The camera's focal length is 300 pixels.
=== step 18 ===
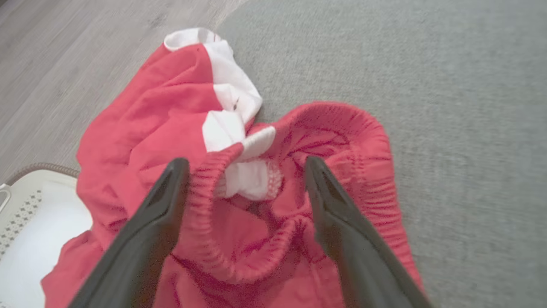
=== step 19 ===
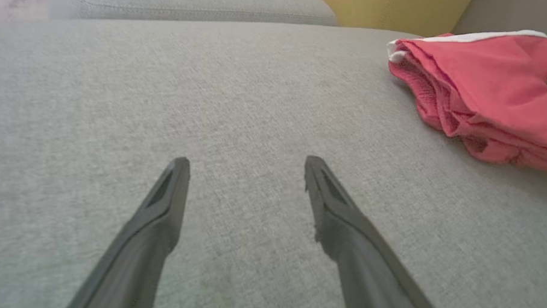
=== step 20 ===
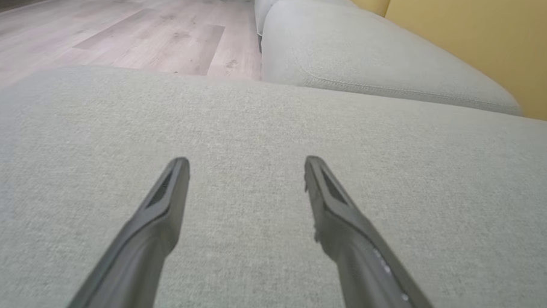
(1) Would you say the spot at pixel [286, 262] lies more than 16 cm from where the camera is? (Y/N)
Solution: Y.
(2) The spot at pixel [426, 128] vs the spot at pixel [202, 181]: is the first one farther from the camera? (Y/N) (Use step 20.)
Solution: Y.
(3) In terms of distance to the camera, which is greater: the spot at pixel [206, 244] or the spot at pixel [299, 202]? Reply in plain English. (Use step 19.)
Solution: In terms of distance to the camera, between the spot at pixel [206, 244] and the spot at pixel [299, 202] the larger belongs to the spot at pixel [299, 202].
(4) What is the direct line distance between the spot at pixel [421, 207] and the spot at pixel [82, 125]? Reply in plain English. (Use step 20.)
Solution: Measured in 3D, the distance from the spot at pixel [421, 207] to the spot at pixel [82, 125] is 31.9 cm.
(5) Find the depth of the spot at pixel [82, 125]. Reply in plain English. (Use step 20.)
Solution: The z-distance from the camera to the spot at pixel [82, 125] is 27.3 cm.
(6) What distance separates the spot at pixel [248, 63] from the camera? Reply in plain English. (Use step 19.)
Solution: The spot at pixel [248, 63] appears at a camera distance of 23.8 cm.
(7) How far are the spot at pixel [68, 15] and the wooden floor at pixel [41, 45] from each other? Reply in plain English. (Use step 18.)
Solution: The real-world distance between the spot at pixel [68, 15] and the wooden floor at pixel [41, 45] is approximately 15.8 cm.
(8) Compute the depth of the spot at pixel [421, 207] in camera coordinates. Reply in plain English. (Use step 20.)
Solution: From the lens, the spot at pixel [421, 207] is about 25.4 cm away.
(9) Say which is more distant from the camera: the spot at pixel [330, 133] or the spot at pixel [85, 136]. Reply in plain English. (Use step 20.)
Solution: Between the spot at pixel [330, 133] and the spot at pixel [85, 136], the more distant from the lens is the spot at pixel [330, 133].
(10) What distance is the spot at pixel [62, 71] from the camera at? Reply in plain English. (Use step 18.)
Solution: The distance from the camera to the spot at pixel [62, 71] is 83.9 cm.
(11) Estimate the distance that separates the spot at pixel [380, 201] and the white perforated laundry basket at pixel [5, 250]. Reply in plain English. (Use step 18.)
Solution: The vector from the spot at pixel [380, 201] to the white perforated laundry basket at pixel [5, 250] has a length of 61.4 cm.
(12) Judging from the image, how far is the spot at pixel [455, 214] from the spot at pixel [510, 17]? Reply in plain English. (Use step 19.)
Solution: Between the spot at pixel [455, 214] and the spot at pixel [510, 17], the distance is 78.0 cm.
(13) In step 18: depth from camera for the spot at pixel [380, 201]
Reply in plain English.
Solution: The spot at pixel [380, 201] appears at a camera distance of 12.4 cm.
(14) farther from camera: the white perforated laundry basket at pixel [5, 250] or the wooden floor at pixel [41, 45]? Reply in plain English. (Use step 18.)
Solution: Between the wooden floor at pixel [41, 45] and the white perforated laundry basket at pixel [5, 250], the one that lies farther from the camera is the wooden floor.
